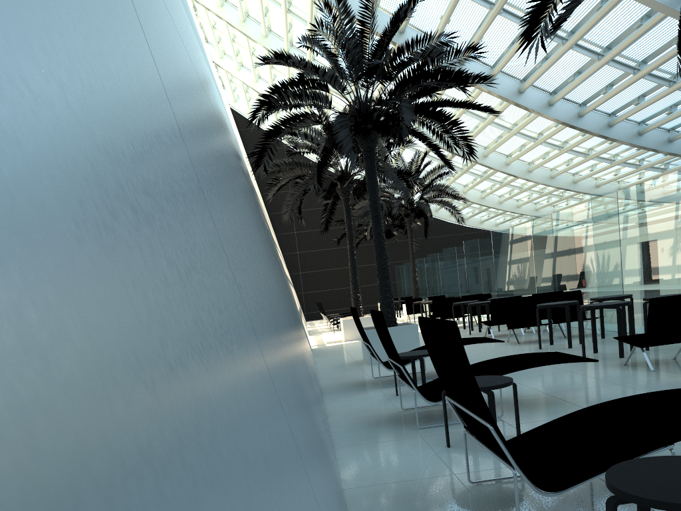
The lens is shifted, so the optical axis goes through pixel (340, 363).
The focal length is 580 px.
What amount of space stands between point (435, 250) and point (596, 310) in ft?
80.4

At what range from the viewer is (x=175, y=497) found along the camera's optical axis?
56 cm

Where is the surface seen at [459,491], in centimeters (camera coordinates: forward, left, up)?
(375, -77, -83)

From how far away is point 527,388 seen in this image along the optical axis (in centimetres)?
682

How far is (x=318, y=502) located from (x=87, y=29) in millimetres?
1489

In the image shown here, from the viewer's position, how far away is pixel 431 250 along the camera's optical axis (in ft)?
118

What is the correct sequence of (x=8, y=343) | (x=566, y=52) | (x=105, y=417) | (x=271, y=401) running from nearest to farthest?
(x=8, y=343), (x=105, y=417), (x=271, y=401), (x=566, y=52)

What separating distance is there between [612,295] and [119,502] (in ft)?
39.0

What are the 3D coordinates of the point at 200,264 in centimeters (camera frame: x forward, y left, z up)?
(123, 30, 21)

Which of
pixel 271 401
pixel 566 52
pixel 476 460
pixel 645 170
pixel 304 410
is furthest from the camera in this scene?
pixel 645 170

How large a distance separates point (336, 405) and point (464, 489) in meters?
3.53

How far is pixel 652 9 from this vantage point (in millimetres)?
12096

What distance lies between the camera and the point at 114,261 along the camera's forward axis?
2.06 ft

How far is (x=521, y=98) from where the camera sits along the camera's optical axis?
55.1 ft

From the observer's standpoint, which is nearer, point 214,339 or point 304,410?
point 214,339

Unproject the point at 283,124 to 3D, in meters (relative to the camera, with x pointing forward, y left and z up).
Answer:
(10.47, 1.03, 4.32)

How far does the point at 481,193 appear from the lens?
2910 cm

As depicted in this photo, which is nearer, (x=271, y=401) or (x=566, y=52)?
(x=271, y=401)

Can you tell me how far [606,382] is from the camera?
662 centimetres

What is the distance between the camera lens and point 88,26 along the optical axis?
0.94 m

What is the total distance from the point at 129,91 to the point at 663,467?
228cm

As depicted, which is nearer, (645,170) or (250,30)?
(645,170)

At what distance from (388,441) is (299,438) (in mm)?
3154
